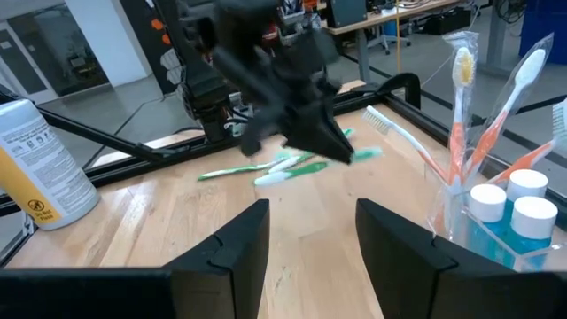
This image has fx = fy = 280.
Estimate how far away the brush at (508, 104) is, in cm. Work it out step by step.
Real size ≈ 13.1 cm
Edge pixels: (466, 173), (542, 50)
Apparent size = √((542 - 466)² + (173 - 50)²) = 145 px
Distance from the camera = focal length × real size / apparent size = 280 × 13.1 / 145 = 25.3 cm
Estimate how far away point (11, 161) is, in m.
0.443
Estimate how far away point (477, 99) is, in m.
2.177
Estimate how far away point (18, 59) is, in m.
4.934
